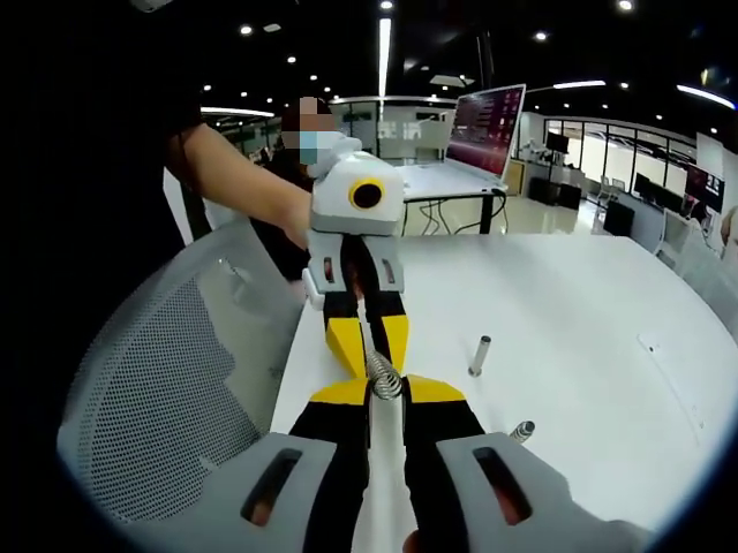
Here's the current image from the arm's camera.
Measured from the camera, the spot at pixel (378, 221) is 20.5 centimeters away.
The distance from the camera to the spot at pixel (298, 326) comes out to 34.5 centimeters.
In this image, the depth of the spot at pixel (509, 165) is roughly 42.0 centimeters.
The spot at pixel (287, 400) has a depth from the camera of 23.4 centimeters.
